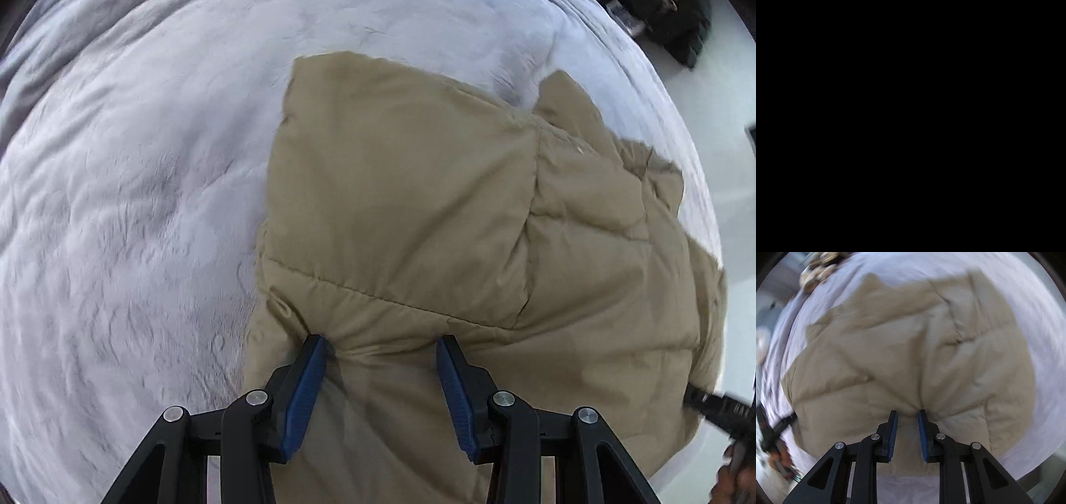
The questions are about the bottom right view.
From where the picture was taken, point (825, 403) is about 15.3 centimeters away.
Judging by eye, point (831, 389) is 15.9 centimeters from the camera.
Looking through the camera, point (957, 381) is about 13.5 centimeters away.
